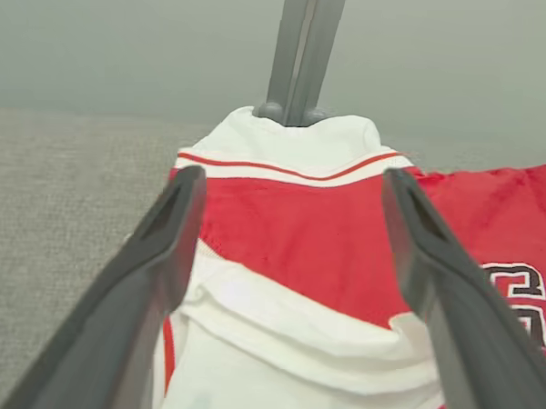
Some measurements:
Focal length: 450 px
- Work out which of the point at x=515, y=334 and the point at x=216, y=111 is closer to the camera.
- The point at x=515, y=334
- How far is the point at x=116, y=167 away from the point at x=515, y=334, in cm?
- 24.0 centimetres
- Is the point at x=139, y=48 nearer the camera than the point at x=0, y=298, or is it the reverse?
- The point at x=0, y=298
